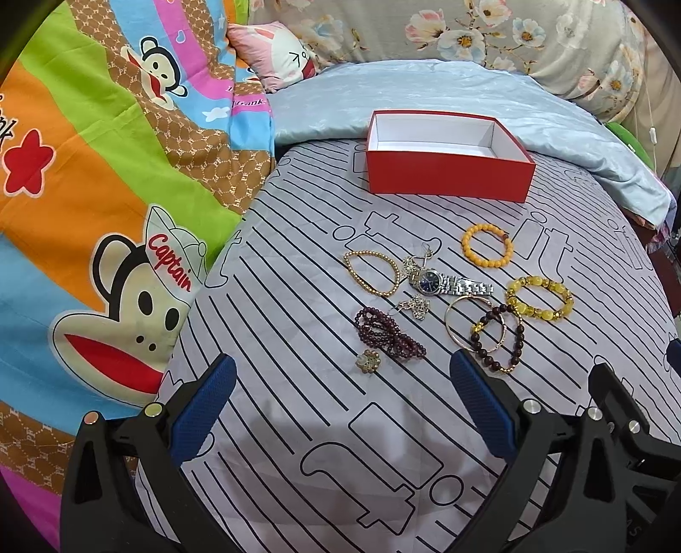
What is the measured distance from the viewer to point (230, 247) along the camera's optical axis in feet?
1.025

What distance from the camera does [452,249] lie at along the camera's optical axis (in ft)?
0.865

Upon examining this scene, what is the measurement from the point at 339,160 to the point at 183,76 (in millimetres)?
439

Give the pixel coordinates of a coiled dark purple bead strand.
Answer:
(390, 334)

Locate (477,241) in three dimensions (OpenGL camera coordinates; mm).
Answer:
(155, 40, -266)

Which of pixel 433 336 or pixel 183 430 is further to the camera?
pixel 433 336

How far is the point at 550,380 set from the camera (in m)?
0.161

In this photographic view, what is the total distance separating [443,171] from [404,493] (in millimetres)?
337

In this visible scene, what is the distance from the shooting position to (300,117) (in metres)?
0.498

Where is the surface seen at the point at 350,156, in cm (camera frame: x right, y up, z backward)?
(1.8, 20.8, -42.0)

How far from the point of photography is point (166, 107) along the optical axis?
1.035 feet

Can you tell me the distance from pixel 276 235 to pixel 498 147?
1.335ft

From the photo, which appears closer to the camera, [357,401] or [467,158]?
[357,401]

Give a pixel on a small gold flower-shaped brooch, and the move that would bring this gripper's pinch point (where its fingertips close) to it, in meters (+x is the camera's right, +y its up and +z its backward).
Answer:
(368,362), offset (0.023, -0.034, -0.072)

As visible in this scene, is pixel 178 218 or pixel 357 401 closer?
pixel 357 401

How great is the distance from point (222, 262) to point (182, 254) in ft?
0.175

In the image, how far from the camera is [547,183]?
31.6cm

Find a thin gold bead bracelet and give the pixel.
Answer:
[370,272]

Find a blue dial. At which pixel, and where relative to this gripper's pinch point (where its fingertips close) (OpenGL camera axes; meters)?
[429,282], offset (0.084, 0.029, -0.106)

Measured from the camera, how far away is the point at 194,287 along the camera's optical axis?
29.7 cm

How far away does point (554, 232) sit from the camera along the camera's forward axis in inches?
10.05
